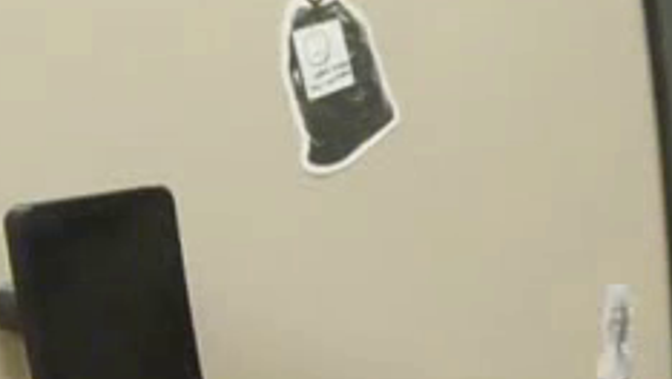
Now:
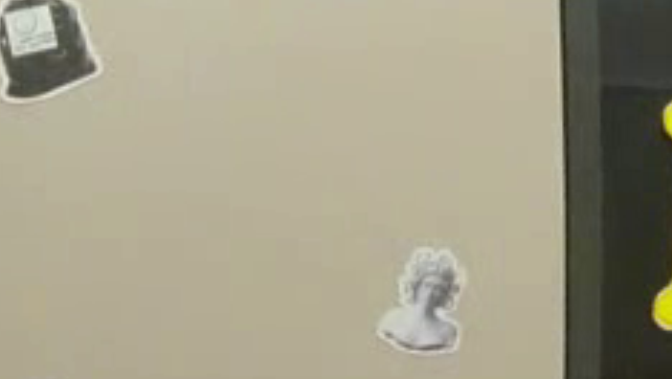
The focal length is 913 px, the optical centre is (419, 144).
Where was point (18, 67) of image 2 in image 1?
moved
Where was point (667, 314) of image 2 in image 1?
out of view
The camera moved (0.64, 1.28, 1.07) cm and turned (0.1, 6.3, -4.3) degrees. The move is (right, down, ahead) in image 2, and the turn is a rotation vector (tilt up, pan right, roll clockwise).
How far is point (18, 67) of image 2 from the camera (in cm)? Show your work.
Match in image 1: it moved, so can't triangulate
Depth by eye ≈ 30.3 cm
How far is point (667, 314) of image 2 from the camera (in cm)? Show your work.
Match in image 1: out of view, so can't triangulate
Depth by eye ≈ 97.2 cm
